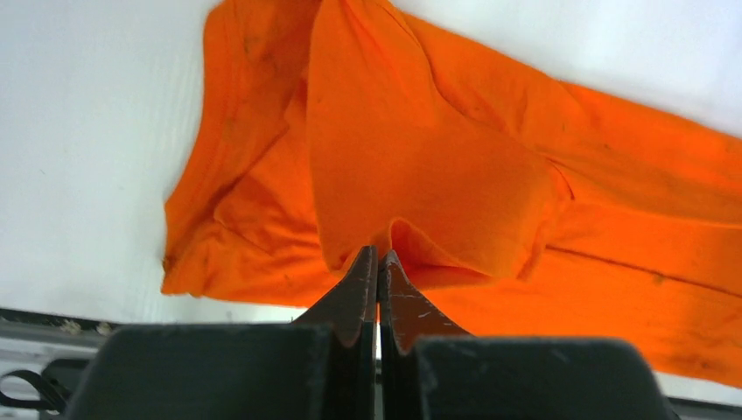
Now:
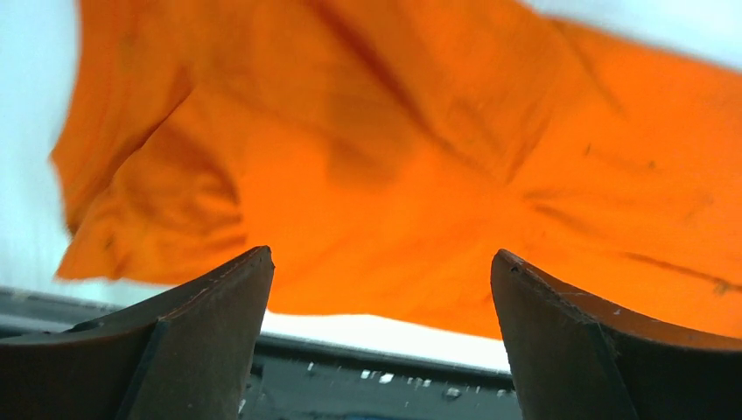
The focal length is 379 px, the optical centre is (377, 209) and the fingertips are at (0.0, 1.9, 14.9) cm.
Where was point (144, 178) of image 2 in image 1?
[234, 210]
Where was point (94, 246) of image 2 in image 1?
[194, 263]
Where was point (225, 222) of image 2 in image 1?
[283, 244]
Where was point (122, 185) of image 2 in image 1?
[220, 215]
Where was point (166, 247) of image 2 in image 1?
[245, 263]
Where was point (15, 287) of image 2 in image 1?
[103, 318]
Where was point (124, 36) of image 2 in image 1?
[229, 118]
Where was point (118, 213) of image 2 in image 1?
[217, 235]
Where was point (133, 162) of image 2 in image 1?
[228, 199]
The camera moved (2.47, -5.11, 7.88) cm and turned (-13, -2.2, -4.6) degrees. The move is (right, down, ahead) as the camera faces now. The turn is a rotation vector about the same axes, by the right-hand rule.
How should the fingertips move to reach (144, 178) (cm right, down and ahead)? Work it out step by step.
In image 1: (234, 210)
Lens distortion: small
Without the rotation = (234, 210) rotated by (13, 2.2, 4.6) degrees = (250, 112)
Shift in x = 250 - 144 = 106 px
Pixels from centre = 250 - 377 = -127 px
Depth = (focal length × move right - pixels from centre × move ahead) / shift = (379 × 2.47 - (-127) × 7.88) / 106 = (936.13 - (-1000.76)) / 106 = 1936.89 / 106 = 18.3 cm
Right of the camera = (x - centre x) × depth / focal length = (144 - 377) × 18.3 / 379 = -11.3 cm
Down from the camera = (y - centre y) × depth / focal length = (178 - 209) × 18.3 / 379 = -1.5 cm
From the fingertips = (right, down, depth) - fingertips = (-11.3, -1.5, 18.3) - (0.0, 1.9, 14.9) = (-11.3, -3.4, 3.4) cm
Between the fingers? no
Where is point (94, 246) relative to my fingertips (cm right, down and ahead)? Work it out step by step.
In image 1: (194, 263)
Lens distortion: small
Without the rotation = (194, 263) rotated by (13, 2.2, 4.6) degrees = (212, 162)
Shift in x = 212 - 94 = 118 px
Pixels from centre = 212 - 377 = -165 px
Depth = (focal length × move right - pixels from centre × move ahead) / shift = (379 × 2.47 - (-165) × 7.88) / 118 = (936.13 - (-1300.2)) / 118 = 2236.33 / 118 = 19.0 cm
Right of the camera ≈ -14.4 cm
Down from the camera ≈ 1.8 cm
From the fingertips = (right, down, depth) - fingertips = (-14.4, 1.8, 19.0) - (0.0, 1.9, 14.9) = (-14.4, -0.1, 4.1) cm
Between the fingers? no
